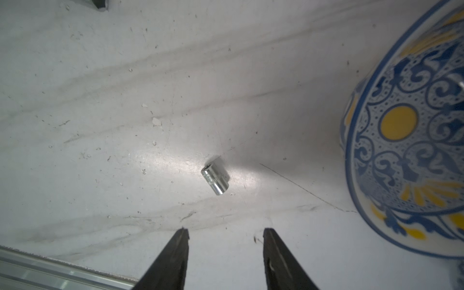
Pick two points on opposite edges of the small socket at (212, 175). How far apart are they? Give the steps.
Physical size ≈ 2.7 cm
Opposite edges: (205, 165), (224, 191)
Apparent size = √((224 − 205)² + (191 − 165)²) = 32 px
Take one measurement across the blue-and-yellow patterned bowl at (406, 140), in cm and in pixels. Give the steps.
Physical size ≈ 9.5 cm
Opposite edges: (402, 35), (402, 247)
Apparent size = 247 − 35 = 212 px
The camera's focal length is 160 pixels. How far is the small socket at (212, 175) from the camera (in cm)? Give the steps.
Distance from the camera = focal length × physical size / apparent size = 160 × 2.7 / 32 = 13.5 cm
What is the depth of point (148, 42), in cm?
12.5
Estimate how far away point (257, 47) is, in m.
0.119
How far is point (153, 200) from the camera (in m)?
0.160
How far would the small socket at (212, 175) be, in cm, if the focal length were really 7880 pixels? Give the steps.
Distance from the camera = focal length × physical size / apparent size = 7880 × 2.7 / 32 = 664.9 cm
